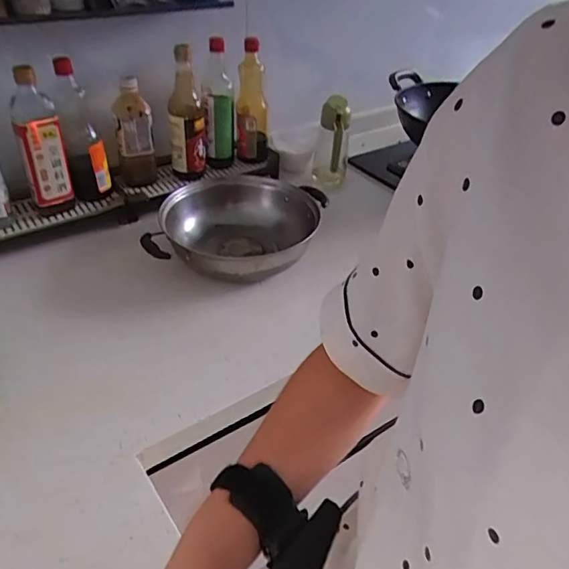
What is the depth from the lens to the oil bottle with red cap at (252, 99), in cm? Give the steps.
Edge pixels: (252, 36), (252, 162)
Actual size parallel to the image plane ≈ 24.2 cm
Size in the image = 162 - 36 = 126 px
Focal length ≈ 520 px
Distance = focal length × actual size / size in the image = 520 × 24.2 / 126 = 99.9 cm
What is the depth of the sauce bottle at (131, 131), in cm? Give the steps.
Edge pixels: (127, 76), (141, 186)
Actual size parallel to the image plane ≈ 19.5 cm
Size in the image = √((141 - 127)² + (186 - 76)²) = 111 px
Distance = focal length × actual size / size in the image = 520 × 19.5 / 111 = 91.4 cm
